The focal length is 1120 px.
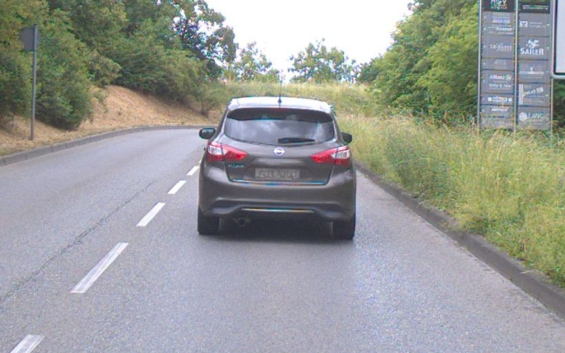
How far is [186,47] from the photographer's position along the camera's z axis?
237ft

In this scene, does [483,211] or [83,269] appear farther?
[483,211]

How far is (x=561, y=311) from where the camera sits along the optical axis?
8.47m

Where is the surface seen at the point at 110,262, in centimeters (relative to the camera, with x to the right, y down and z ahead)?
(-158, 75, 1032)

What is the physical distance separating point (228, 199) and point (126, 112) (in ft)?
137

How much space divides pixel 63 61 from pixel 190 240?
91.8ft

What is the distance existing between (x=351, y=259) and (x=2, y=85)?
21.2 m

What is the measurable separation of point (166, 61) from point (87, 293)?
52125 mm

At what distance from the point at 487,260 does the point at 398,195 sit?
7.43m

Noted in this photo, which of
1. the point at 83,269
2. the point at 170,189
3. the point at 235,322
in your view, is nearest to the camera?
the point at 235,322

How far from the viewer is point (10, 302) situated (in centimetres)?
831

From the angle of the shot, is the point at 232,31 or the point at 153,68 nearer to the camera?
the point at 153,68

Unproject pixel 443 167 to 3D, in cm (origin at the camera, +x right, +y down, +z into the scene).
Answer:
(216, -12, 1500)

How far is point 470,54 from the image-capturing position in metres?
24.5

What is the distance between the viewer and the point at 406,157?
17647 mm

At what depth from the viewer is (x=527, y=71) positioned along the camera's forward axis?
21034 millimetres

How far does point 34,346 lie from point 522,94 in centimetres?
1556

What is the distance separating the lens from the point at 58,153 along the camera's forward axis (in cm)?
2725

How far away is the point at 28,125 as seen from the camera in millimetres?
34103

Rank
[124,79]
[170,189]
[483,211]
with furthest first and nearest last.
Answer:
[124,79]
[170,189]
[483,211]

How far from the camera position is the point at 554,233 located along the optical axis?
31.4ft

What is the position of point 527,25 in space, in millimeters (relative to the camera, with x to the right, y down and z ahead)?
(4635, -2728, 21040)

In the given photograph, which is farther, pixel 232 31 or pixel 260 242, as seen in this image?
pixel 232 31
